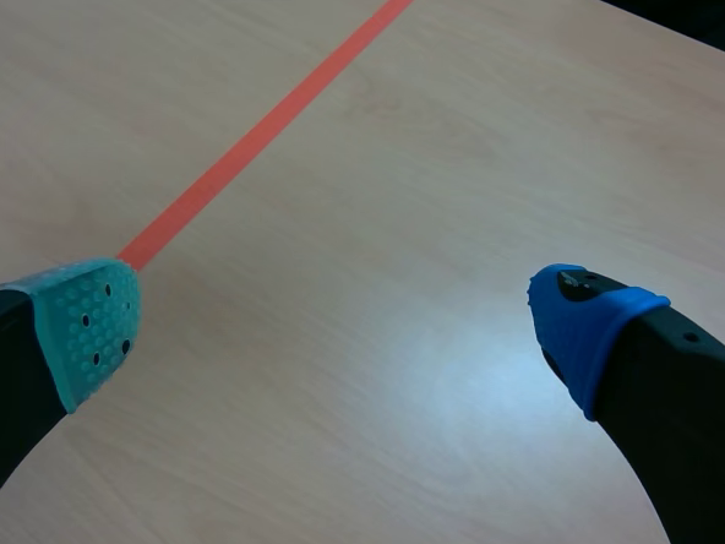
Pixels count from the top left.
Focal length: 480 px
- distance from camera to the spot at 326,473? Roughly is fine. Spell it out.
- twenty-seven centimetres
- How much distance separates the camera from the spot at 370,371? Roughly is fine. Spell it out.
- thirty centimetres
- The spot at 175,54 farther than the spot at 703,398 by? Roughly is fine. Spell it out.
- thirty-six centimetres
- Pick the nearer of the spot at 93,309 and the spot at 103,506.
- the spot at 93,309
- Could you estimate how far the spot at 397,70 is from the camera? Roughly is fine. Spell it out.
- forty-four centimetres
